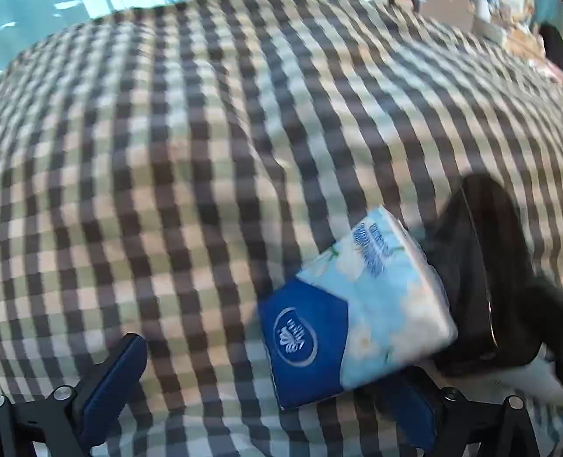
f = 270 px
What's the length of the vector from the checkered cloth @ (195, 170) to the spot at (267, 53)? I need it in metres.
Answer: 0.092m or so.
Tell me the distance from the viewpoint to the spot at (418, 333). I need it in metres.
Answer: Approximately 0.059m.
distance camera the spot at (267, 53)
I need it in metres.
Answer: Close to 0.138m.
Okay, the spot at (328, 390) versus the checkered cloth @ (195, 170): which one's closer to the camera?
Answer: The spot at (328, 390).
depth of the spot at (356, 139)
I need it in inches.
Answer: Roughly 4.4in.
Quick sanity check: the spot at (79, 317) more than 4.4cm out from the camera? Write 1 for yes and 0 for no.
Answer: 1
